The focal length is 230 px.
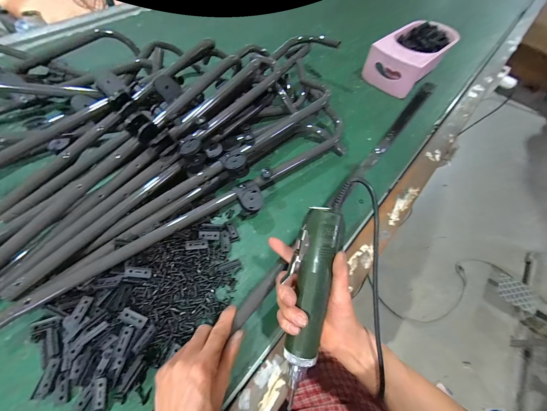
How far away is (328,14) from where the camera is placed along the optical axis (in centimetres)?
89.6

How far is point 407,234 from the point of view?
140.5 cm

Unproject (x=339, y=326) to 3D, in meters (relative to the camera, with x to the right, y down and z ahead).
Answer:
(0.080, 0.147, 0.283)

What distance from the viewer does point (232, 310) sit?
31.2cm

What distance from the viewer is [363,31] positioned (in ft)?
2.758

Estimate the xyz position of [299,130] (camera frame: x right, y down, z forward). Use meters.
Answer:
(0.061, -0.179, 0.555)

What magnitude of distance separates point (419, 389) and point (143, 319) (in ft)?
1.213

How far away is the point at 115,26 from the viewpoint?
2.433 ft

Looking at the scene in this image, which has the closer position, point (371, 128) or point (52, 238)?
point (52, 238)

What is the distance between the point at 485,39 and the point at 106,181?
54.07 inches

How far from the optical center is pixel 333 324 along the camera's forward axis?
28.5 cm

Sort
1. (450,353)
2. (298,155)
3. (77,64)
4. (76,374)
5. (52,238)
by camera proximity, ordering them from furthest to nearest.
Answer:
(450,353) → (77,64) → (298,155) → (52,238) → (76,374)

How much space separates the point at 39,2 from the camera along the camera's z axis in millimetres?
1418

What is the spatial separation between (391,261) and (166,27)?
160.4 cm

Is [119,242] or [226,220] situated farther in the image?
[226,220]

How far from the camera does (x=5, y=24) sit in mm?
1594

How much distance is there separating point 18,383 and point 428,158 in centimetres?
79.5

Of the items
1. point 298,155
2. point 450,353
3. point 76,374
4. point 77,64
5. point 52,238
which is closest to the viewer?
point 76,374

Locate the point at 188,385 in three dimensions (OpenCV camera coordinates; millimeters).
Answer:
(-87, 184, 239)

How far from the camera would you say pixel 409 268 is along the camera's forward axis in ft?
4.550

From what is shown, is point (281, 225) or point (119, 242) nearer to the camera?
point (119, 242)

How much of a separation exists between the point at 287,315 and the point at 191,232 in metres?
0.217

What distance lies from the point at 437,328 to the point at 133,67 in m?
1.525
